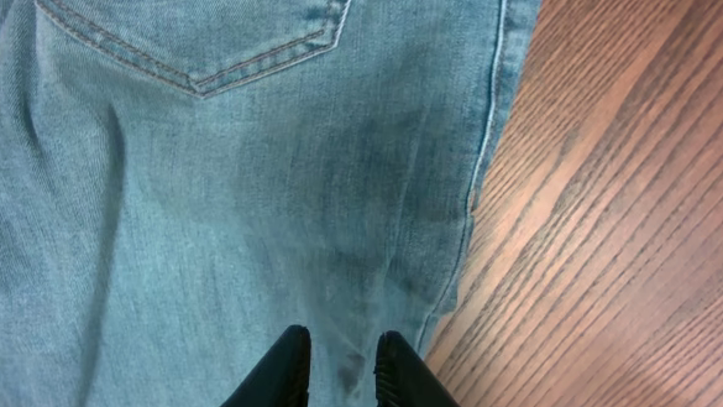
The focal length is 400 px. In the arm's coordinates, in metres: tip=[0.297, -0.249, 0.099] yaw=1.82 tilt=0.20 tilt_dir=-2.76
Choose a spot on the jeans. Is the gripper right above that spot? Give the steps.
Jeans: at (219, 161)
Spot straight below the gripper: (350, 220)
Offset right in the picture ≈ -0.063 m
Offset up in the picture ≈ 0.027 m
Picture right, in the arm's axes = (cos(yaw), sin(yaw)) = (cos(1.82), sin(1.82)) = (-0.247, 0.969)
Picture up, in the arm's axes = (-sin(yaw), cos(yaw)) = (-0.969, -0.247)
Move = offset right × picture right + offset up × picture up = -0.063 × (-0.247, 0.969) + 0.027 × (-0.969, -0.247) = (-0.011, -0.068) m
Target = tip + move = (0.297, -0.249) + (-0.011, -0.068) = (0.286, -0.317) m
Distance to move = √((-0.011)² + (-0.068)²) = 0.069 m
Lined up (within 0.02 m)? 0.069 ≥ 0.02, so no
